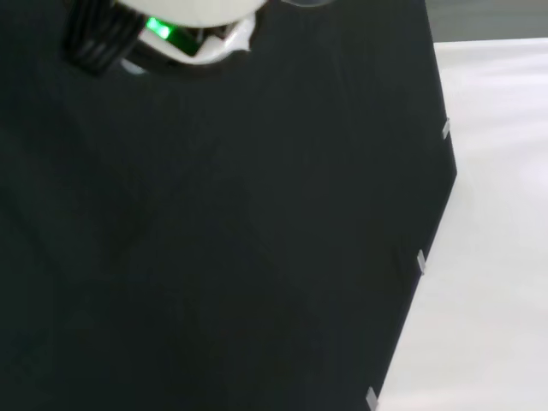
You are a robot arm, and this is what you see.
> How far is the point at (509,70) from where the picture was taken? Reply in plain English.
Estimated at 1242 mm.
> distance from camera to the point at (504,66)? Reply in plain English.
1261 mm or so.
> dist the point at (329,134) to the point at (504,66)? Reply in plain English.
Roughly 853 mm in a straight line.
